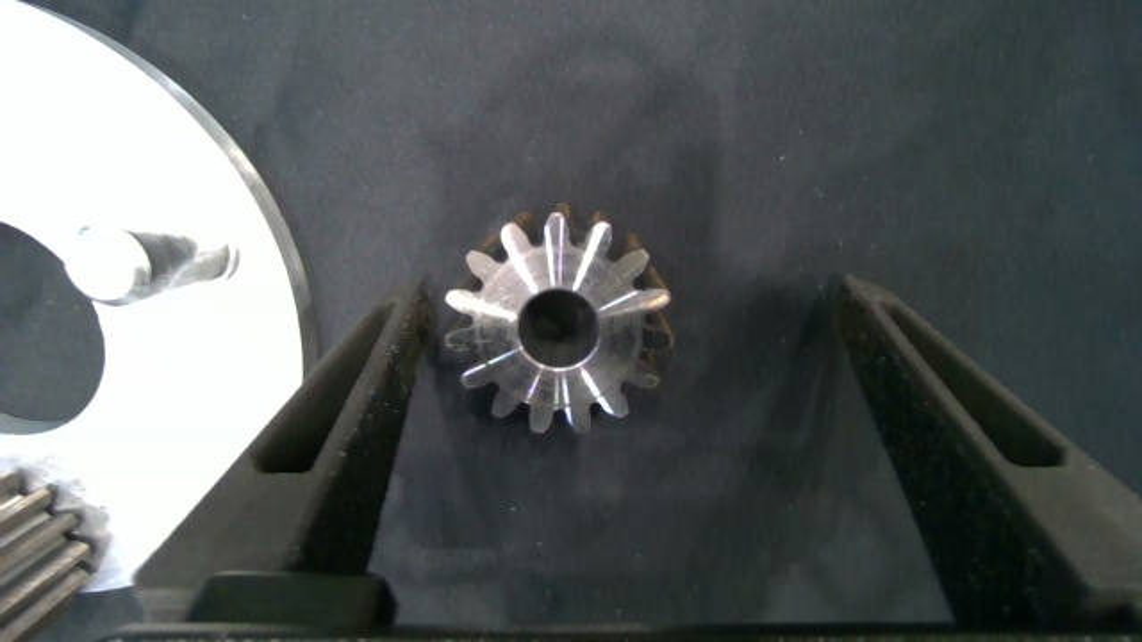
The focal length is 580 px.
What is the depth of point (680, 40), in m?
0.116
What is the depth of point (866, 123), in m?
0.120
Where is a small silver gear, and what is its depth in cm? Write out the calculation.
Pixel: (557, 309)
Opposite edges: (538, 431), (568, 226)
Size in pixels = √((568 − 538)² + (431 − 226)²) = 207 px
True size ≈ 4.2 cm
Distance from the camera = focal length × true size / size in pixels = 580 × 4.2 / 207 = 11.8 cm
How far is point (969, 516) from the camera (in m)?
0.080
